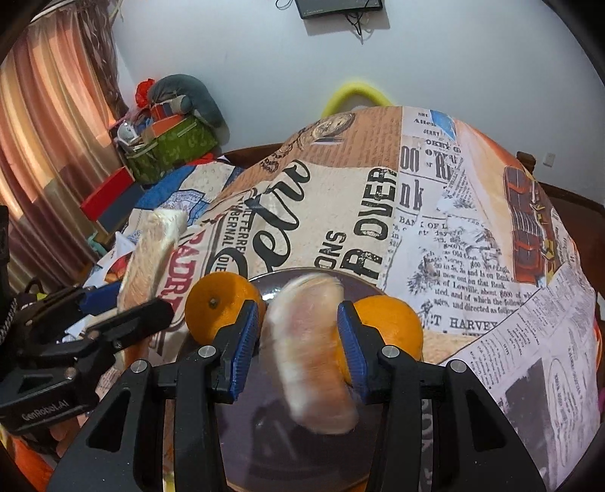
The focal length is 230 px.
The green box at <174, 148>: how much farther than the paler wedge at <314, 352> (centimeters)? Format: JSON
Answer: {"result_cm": 105.4}
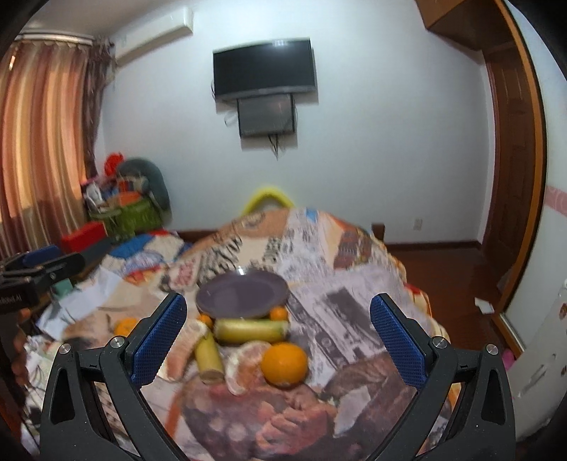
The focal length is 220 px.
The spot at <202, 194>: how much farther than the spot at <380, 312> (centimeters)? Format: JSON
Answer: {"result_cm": 161.6}
